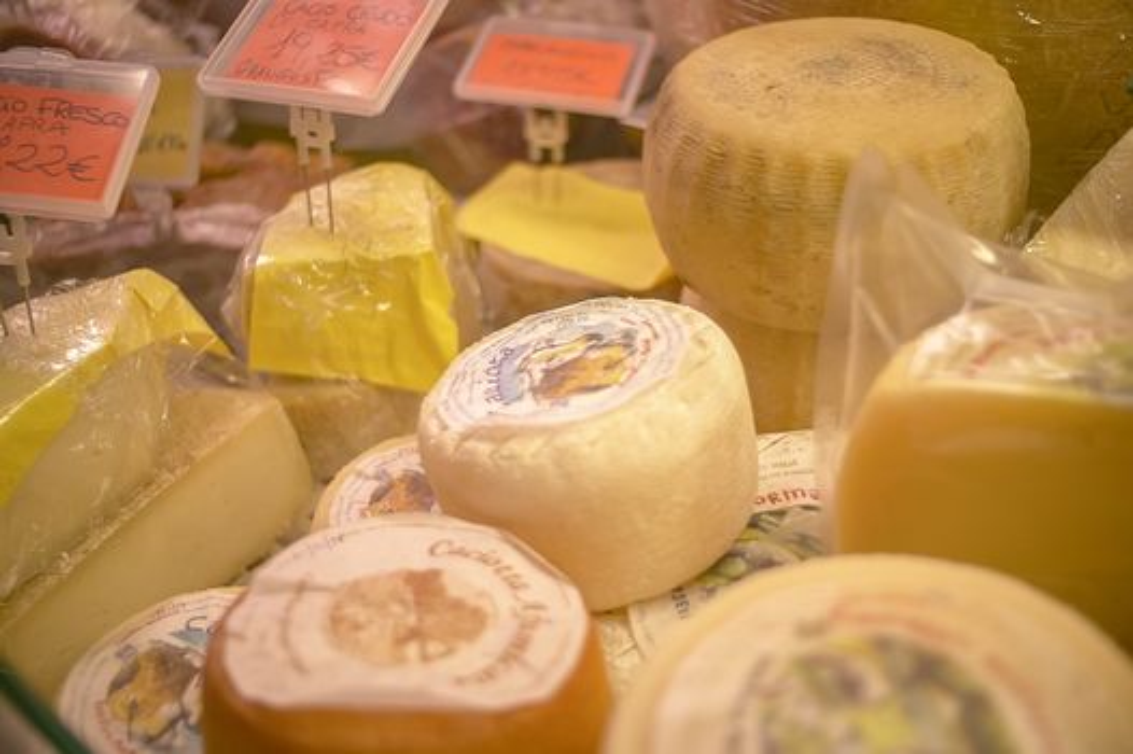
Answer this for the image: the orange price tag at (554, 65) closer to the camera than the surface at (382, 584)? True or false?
False.
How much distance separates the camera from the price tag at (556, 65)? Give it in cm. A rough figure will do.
108 cm.
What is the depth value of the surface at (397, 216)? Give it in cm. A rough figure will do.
103 cm.
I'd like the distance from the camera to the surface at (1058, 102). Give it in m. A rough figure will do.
0.97 m.
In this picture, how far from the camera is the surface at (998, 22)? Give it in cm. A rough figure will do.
97 cm.
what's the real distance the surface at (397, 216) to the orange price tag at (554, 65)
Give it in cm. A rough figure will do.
13 cm.
